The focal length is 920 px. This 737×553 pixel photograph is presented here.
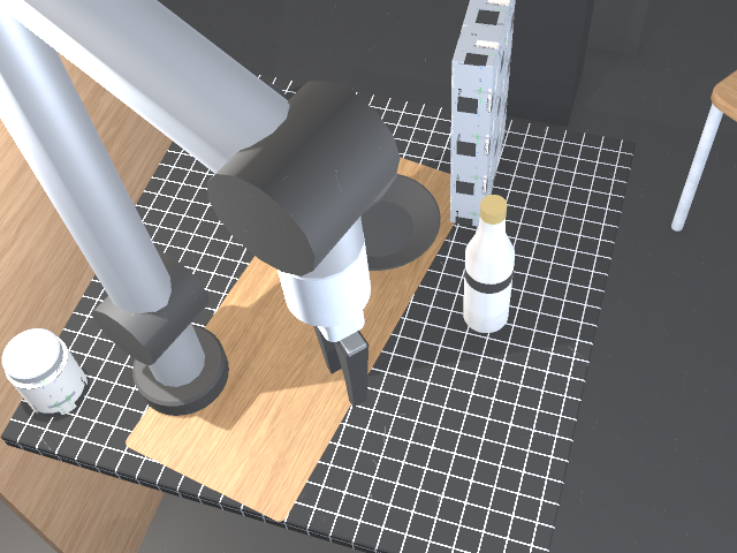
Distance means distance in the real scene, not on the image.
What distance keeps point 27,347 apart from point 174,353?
0.618ft

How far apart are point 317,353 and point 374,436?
0.143m

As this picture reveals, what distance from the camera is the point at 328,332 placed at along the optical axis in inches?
28.74

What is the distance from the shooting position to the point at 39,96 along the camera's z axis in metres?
0.772

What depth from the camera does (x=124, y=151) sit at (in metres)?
1.522

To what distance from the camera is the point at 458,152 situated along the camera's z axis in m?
1.191

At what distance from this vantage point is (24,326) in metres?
1.355

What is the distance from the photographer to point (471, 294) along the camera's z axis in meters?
1.149

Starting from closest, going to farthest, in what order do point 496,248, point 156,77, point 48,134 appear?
point 156,77 < point 48,134 < point 496,248

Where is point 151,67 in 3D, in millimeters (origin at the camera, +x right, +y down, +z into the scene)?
(-142, -137, 599)

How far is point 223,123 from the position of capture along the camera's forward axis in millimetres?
595

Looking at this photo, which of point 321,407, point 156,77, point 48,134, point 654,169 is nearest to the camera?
point 156,77

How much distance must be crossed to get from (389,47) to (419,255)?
1.646 meters

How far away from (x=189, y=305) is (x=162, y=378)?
0.451 ft

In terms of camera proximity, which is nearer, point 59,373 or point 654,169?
point 59,373

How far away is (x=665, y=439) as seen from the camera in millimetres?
1994

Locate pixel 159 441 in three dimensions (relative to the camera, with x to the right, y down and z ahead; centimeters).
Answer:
(-26.3, 20.8, 115.0)

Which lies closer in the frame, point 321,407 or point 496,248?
point 496,248

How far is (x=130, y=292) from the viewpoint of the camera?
98.4 centimetres

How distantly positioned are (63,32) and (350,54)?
2211 millimetres

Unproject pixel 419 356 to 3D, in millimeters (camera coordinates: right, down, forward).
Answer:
(67, 104, 1195)

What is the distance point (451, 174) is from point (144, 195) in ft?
1.565
